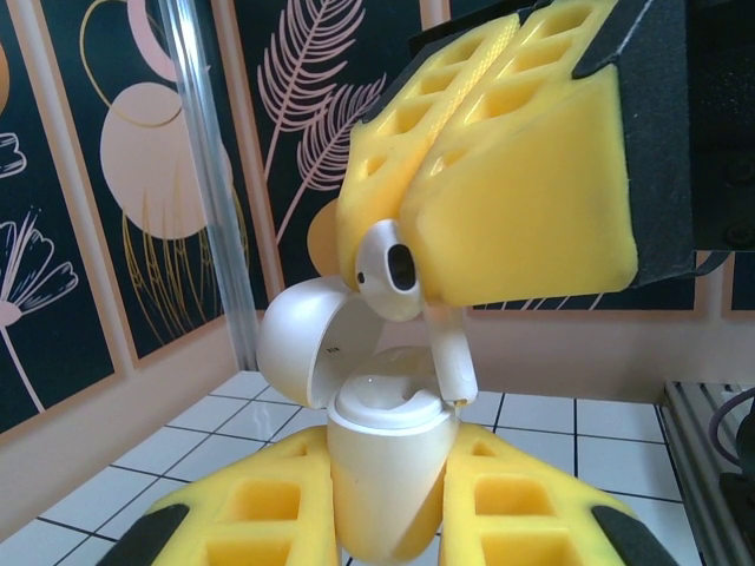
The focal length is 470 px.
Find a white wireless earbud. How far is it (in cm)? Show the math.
Location: (386, 271)
Opposite edges: (374, 225), (398, 321)
Span in the image = √((398 - 374)² + (321 - 225)²) = 99 px
Actual span ≈ 1.5 cm
Distance from the camera = focal length × actual span / span in the image = 470 × 1.5 / 99 = 7.1 cm
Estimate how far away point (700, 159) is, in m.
0.10
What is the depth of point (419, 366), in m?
0.09
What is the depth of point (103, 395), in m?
0.66
